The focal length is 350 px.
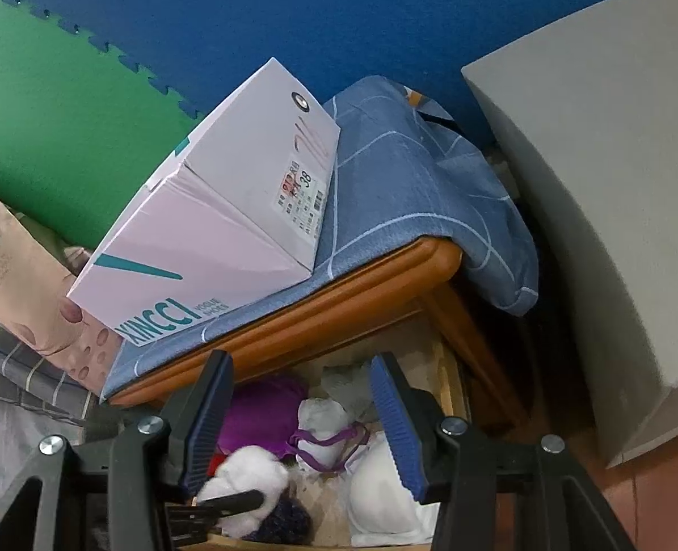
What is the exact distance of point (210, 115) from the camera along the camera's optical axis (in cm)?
36.9

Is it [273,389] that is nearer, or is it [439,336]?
[439,336]

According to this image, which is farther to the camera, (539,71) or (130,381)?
(130,381)

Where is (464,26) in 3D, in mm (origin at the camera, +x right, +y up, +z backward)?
(202, 368, -402)

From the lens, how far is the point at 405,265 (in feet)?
0.65

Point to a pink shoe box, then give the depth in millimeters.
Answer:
[215, 224], 205 millimeters

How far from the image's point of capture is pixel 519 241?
0.29 meters

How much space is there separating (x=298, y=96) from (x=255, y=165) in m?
0.14

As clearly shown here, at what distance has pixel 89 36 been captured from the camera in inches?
14.94

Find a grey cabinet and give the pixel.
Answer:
(647, 224)

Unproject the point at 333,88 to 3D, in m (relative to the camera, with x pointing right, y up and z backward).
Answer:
(-0.002, 0.302, -0.508)

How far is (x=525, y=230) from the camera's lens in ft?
1.00

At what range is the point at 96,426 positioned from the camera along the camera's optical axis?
210 mm

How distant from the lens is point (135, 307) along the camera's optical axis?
296mm

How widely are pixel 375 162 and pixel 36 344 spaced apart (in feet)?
3.05

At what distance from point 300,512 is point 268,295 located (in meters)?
0.29

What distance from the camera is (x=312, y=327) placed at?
22.8cm

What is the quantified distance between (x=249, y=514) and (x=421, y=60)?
0.61 meters

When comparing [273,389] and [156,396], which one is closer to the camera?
[156,396]
